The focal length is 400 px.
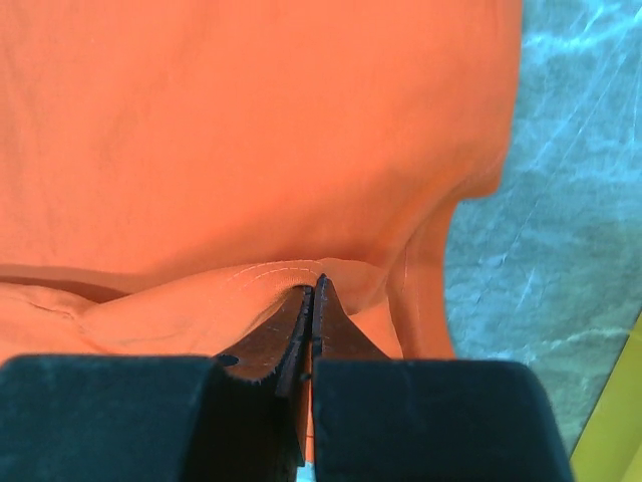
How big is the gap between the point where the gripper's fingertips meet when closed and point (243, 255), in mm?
103

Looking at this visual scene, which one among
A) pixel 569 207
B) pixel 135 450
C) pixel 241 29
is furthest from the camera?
pixel 569 207

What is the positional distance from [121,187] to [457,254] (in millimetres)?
204

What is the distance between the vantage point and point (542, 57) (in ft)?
0.711

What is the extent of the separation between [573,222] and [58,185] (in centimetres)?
30.7

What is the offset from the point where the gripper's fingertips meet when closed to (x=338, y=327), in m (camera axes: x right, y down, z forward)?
(0.008, 0.003, -0.054)

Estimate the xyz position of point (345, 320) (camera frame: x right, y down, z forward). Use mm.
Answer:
(4, 21, 101)

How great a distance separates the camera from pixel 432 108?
0.222m

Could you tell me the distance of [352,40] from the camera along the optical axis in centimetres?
21.4

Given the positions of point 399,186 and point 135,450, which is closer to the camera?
point 135,450

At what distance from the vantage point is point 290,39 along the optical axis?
0.213 metres

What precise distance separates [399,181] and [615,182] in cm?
13.0

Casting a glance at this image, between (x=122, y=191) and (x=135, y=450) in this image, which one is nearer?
(x=135, y=450)

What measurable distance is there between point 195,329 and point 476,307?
0.569 feet

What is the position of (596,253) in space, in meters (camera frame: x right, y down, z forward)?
(0.166, 0.009, 0.242)

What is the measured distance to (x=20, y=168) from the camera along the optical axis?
0.740 feet

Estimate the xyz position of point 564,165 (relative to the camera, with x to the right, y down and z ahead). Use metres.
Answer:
(0.138, -0.043, 0.230)

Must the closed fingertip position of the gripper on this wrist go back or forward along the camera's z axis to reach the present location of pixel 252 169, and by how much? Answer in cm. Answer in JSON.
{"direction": "forward", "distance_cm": 7.9}

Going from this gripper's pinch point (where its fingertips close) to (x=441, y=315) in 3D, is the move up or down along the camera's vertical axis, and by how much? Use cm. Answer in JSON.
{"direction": "down", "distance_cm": 3.0}

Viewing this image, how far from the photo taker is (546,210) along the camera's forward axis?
23.6cm

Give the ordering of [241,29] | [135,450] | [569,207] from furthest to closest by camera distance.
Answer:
1. [569,207]
2. [241,29]
3. [135,450]

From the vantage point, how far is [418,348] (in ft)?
0.826

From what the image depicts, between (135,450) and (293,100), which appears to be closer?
(135,450)

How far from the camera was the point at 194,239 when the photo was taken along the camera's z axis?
0.777 ft

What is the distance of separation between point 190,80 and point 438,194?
0.153 metres

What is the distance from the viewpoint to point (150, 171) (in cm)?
22.7

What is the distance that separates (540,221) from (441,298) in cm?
7.5
